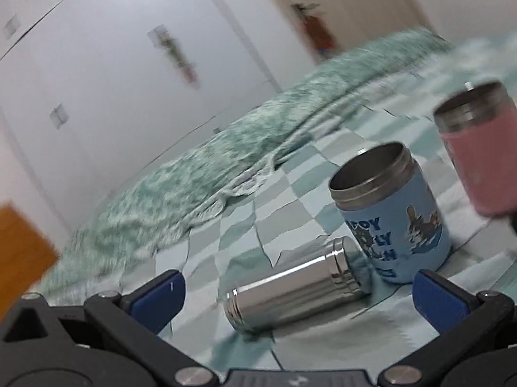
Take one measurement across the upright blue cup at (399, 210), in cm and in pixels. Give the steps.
Real size: about 7.9 cm
Edges: (352, 234), (432, 194)
Size in pixels = sqrt((432 - 352)^2 + (234 - 194)^2) = 89 px
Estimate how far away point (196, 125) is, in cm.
219.2
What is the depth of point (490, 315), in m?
0.079
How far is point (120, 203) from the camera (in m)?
1.208
